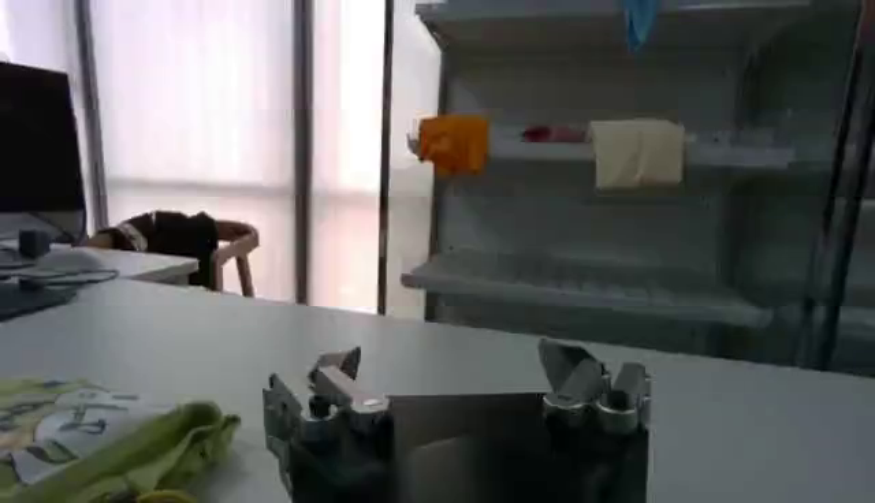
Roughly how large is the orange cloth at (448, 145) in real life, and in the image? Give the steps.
Real size ≈ 17.9 cm
Opposite edges: (419, 145), (487, 145)
Size in the image = 487 - 419 = 68 px
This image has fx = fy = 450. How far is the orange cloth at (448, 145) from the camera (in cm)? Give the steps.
Distance = focal length * real size / size in the image = 450 * 17.9 / 68 = 118.5 cm
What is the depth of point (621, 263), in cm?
146.3
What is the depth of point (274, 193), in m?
2.059
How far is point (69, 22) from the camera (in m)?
2.193
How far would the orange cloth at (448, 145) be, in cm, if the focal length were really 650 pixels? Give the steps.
Distance = focal length * real size / size in the image = 650 * 17.9 / 68 = 171.1 cm
